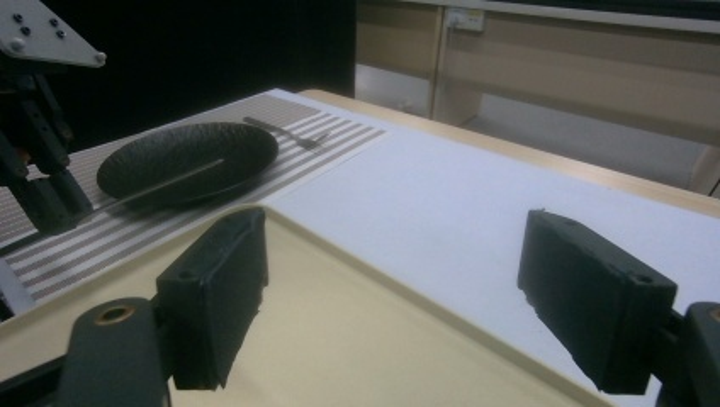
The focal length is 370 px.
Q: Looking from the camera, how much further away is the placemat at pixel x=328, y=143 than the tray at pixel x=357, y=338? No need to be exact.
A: 27 cm
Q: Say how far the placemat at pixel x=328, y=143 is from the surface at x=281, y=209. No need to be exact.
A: 17 cm
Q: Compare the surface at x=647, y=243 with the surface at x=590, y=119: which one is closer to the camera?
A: The surface at x=647, y=243
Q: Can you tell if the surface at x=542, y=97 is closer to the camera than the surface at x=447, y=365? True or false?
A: False
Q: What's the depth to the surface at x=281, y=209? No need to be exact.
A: 40 cm
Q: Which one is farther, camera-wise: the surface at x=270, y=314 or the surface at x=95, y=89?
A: The surface at x=95, y=89
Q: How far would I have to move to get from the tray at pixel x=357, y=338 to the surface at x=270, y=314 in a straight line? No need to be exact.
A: 7 cm
